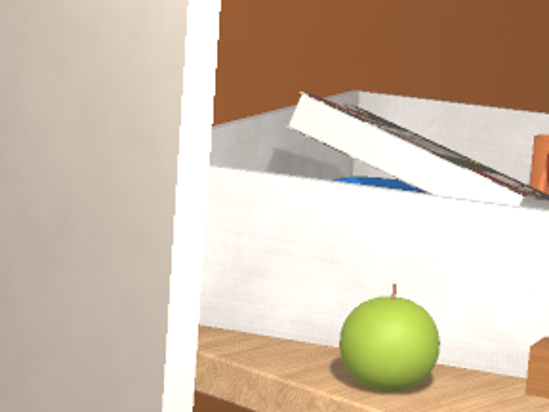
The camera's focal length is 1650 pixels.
Query: Distance from the book @ column 410, row 155 to the spot at column 237, row 138 (m)? A rough figure will do.
Result: 0.2 meters
Query: How far apart are the spot at column 237, row 185 and the spot at column 536, row 372 in real space, point to point (m)? A rough figure will do.
Result: 0.3 meters
Query: Please tell me the depth of the spot at column 237, row 138 as seen from the camera.
A) 1.5 meters
B) 2.1 meters
Result: A
Query: Please tell me the depth of the spot at column 237, row 185 as seen from the camera.
A) 1.2 meters
B) 0.8 meters
C) 1.8 meters
Result: A
Query: Depth check: which is nearer the camera, the spot at column 401, row 348 or the book @ column 410, row 155?
A) the spot at column 401, row 348
B) the book @ column 410, row 155
Result: A
